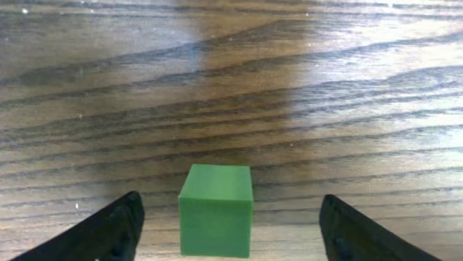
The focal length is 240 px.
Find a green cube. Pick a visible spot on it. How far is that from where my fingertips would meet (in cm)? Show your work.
Where the fingertips would meet: at (231, 206), depth ≈ 9.9 cm
Green cube: at (215, 209), depth ≈ 8.0 cm
Ahead = object depth - fingertip depth = 8.0 - 9.9 = -1.9 cm
Right of the fingertips ≈ -0.5 cm
Down from the fingertips ≈ -0.5 cm
Total distance = √(ahead² + right² + down²) = √((-1.9)² + (-0.5)² + (-0.5)²) = 2.0 cm
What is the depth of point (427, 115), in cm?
9.8
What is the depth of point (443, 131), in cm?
10.0
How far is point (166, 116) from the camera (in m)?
0.10
